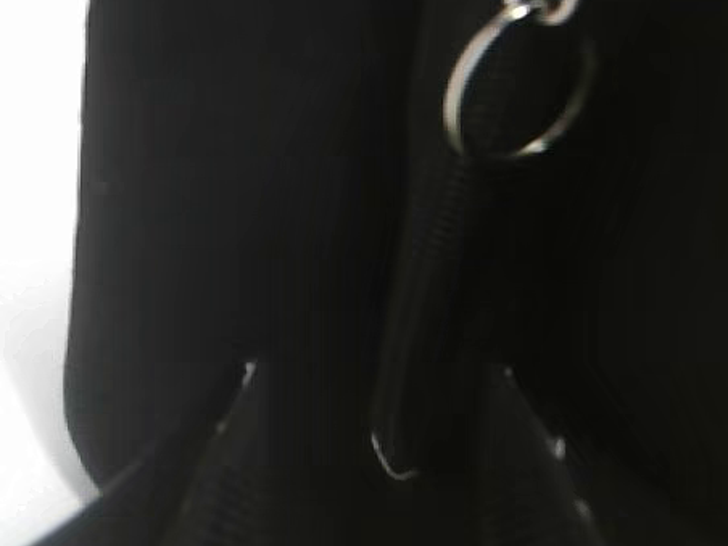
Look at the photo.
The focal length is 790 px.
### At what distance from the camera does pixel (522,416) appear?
around 10.0 centimeters

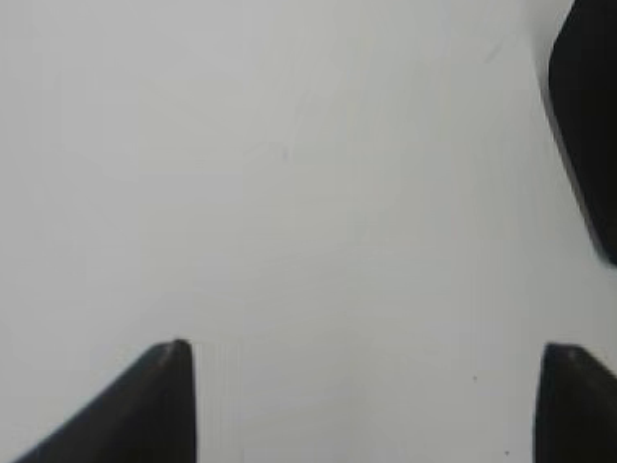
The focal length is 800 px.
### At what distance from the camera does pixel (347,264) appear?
around 39.5 centimeters

